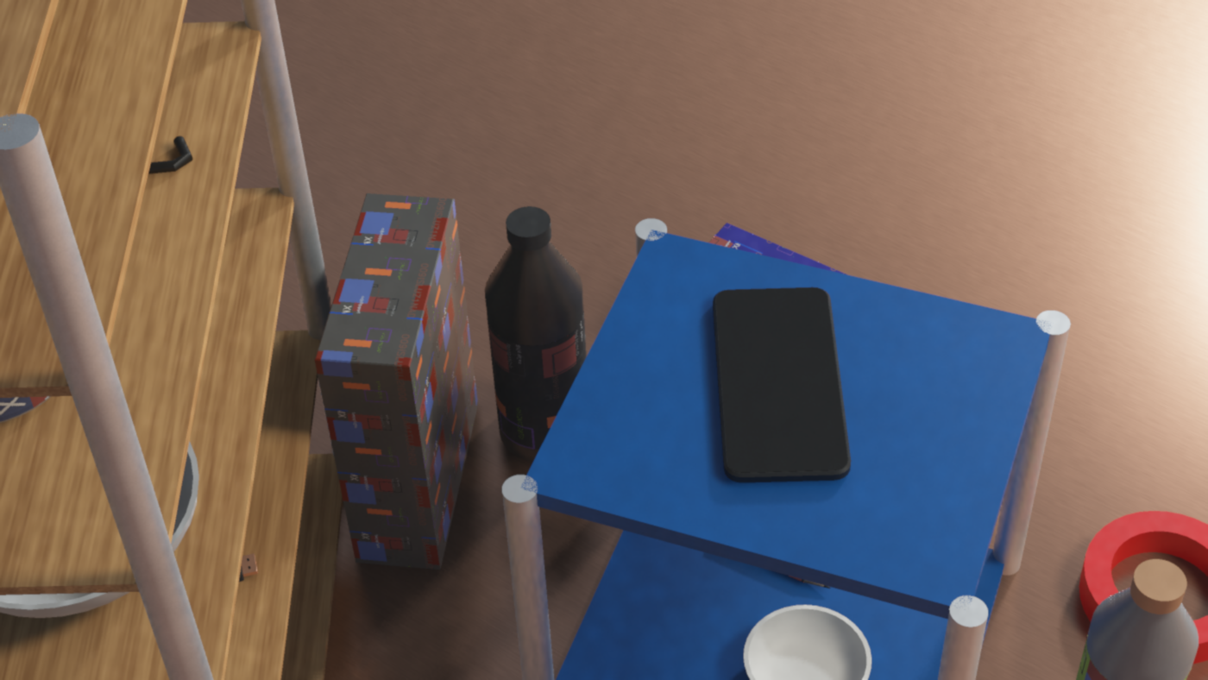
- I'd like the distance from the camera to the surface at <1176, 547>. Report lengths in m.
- 1.35 m
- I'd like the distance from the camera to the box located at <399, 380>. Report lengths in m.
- 1.22 m
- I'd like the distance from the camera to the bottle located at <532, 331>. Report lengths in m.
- 1.33 m
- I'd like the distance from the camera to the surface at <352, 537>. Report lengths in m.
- 1.35 m
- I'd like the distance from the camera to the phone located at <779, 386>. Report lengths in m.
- 1.14 m
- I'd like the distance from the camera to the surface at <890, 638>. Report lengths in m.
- 1.30 m
